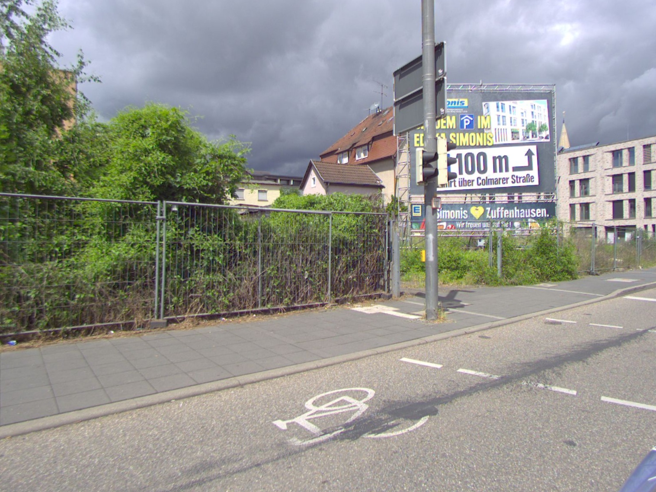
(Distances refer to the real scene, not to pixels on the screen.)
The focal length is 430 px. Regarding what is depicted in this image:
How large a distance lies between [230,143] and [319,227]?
2.59 meters

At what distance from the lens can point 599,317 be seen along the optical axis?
8300 millimetres

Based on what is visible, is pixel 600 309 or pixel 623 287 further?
pixel 623 287

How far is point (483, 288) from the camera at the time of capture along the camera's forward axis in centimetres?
1204

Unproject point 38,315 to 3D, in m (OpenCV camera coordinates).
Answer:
(-4.10, 0.95, 6.03)

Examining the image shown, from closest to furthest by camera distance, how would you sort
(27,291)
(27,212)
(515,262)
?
(27,291) < (27,212) < (515,262)

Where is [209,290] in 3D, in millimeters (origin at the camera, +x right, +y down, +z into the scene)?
(-2035, 733, 7344)

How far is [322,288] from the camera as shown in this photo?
29.4ft

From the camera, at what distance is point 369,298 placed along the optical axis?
983 centimetres

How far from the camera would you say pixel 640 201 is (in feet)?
184

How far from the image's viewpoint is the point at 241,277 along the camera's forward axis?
808cm

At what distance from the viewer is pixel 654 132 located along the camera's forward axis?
179 ft

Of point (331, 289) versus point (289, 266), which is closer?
point (289, 266)

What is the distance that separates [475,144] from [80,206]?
47.6ft

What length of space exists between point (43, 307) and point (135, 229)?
1.77 meters

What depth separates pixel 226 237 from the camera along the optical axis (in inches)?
324

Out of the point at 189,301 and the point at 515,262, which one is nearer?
the point at 189,301

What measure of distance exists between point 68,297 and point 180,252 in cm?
177

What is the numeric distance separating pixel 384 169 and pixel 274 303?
1227 inches

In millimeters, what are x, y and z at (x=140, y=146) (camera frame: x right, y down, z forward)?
(-3277, -1671, 7391)

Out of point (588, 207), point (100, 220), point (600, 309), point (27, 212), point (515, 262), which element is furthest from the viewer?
point (588, 207)

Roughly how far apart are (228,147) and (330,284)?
334 centimetres

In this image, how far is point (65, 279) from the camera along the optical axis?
20.1 feet
